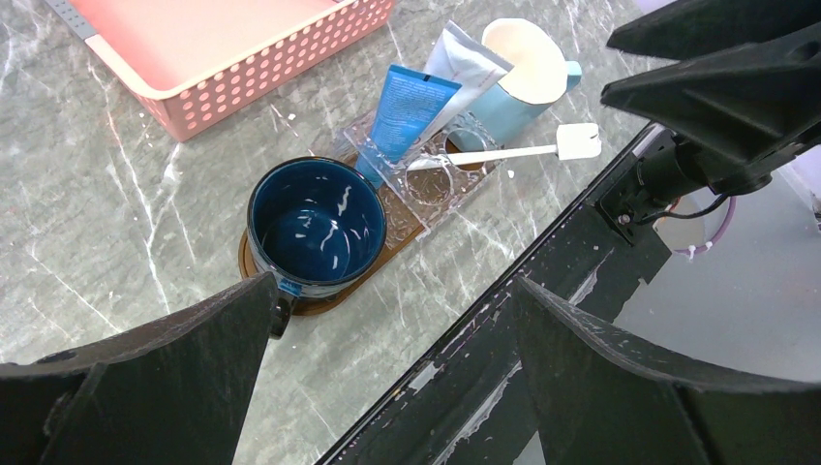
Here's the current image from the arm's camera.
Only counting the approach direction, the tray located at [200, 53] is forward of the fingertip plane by 0.30 meters.
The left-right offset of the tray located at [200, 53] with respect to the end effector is 0.20 meters left.
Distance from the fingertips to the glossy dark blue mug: 0.21 meters.
